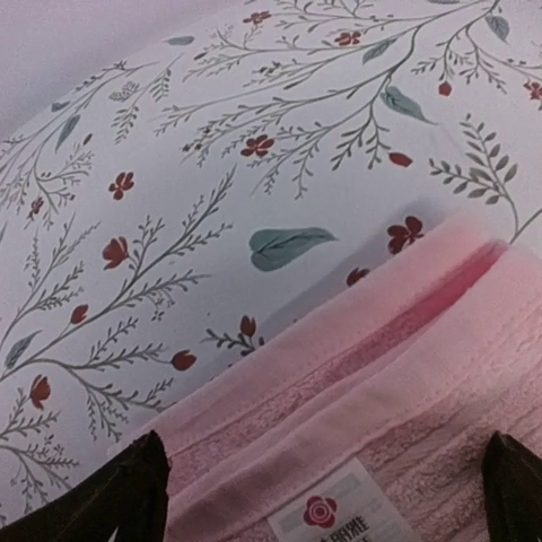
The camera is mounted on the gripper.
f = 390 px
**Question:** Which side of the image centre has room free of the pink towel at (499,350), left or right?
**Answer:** left

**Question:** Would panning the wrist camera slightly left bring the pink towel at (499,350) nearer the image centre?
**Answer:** no

